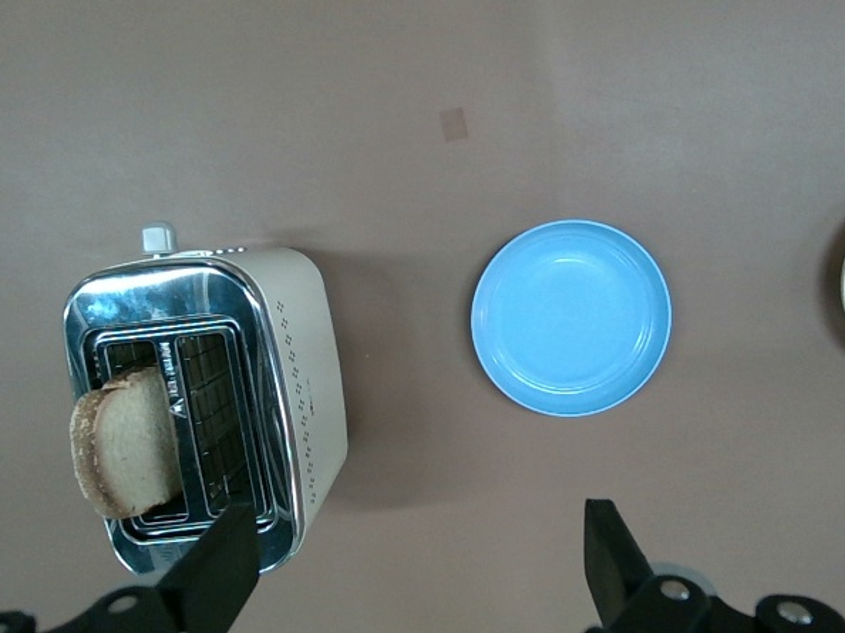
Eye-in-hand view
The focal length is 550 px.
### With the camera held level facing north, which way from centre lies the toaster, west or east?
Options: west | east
west

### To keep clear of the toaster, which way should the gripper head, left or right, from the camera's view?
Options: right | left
right

